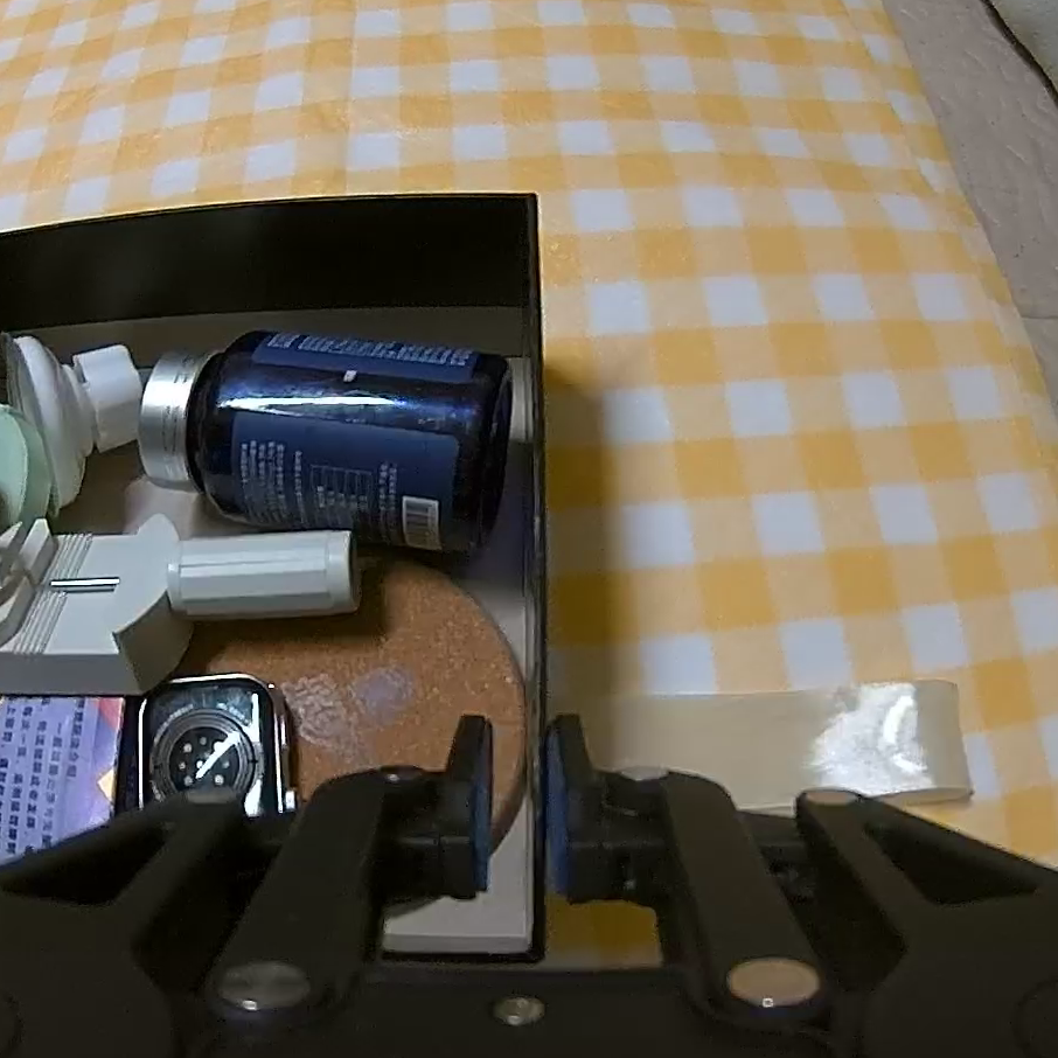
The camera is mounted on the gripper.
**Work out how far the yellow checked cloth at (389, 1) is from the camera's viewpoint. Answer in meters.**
0.328 meters

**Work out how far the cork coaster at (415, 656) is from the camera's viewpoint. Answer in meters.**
0.214 meters

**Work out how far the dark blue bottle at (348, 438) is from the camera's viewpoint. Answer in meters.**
0.197 meters

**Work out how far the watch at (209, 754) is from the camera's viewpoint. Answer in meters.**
0.190 meters

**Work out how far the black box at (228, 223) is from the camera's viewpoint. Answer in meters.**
0.213 meters

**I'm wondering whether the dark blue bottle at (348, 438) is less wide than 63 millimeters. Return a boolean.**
true

